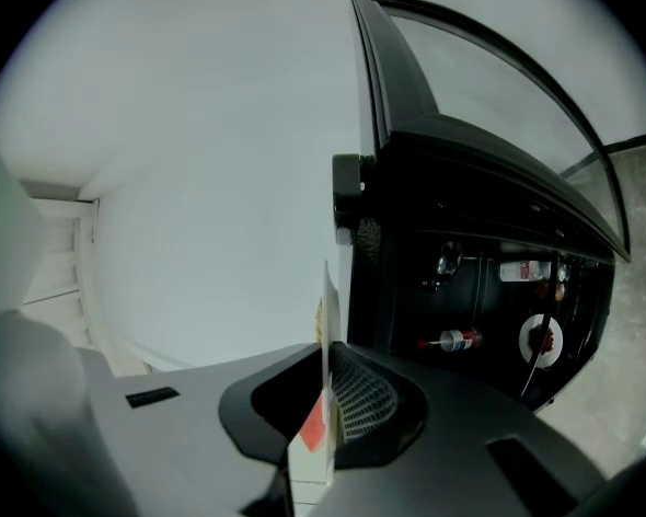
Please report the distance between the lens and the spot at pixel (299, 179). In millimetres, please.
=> About 437 mm.
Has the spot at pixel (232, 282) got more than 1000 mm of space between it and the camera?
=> No.
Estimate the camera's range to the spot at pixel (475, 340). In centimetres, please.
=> About 34.4 cm.
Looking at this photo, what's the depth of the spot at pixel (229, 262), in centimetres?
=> About 48.6 cm.
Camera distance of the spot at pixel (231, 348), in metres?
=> About 0.528 m.
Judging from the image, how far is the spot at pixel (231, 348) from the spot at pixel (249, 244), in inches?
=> About 15.7 in.
